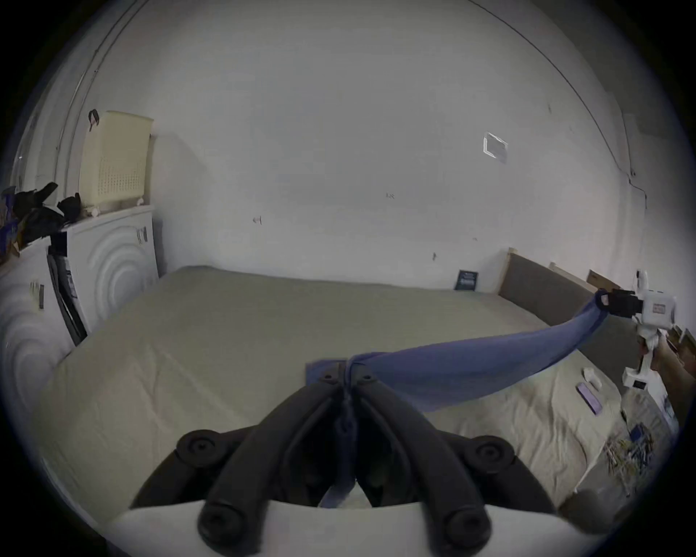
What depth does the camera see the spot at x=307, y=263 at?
1042 mm
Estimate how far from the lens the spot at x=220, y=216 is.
895 mm
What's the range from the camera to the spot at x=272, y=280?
923 mm
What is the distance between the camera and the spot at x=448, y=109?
800 mm
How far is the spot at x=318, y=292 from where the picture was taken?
876 mm
